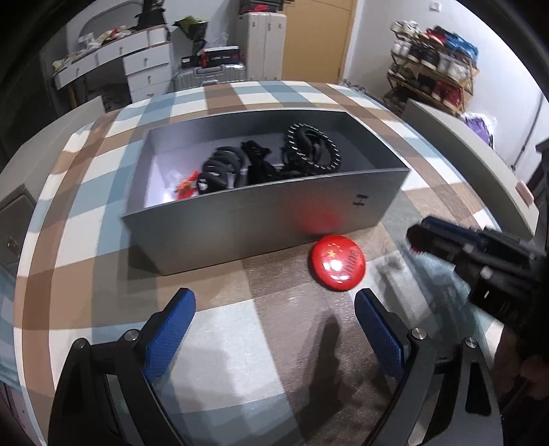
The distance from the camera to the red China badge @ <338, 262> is 14.2 cm.
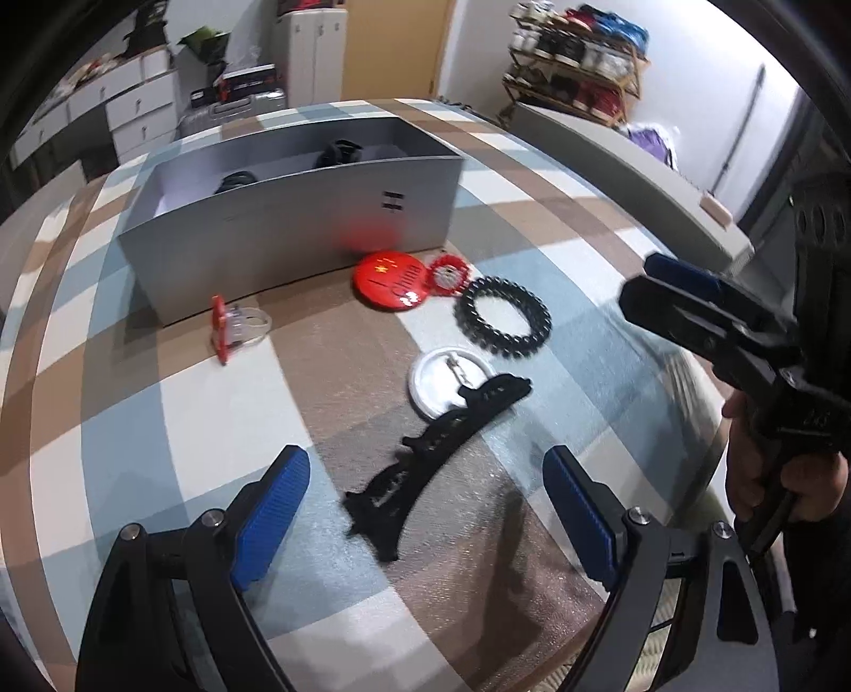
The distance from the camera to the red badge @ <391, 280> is 17.0 cm.
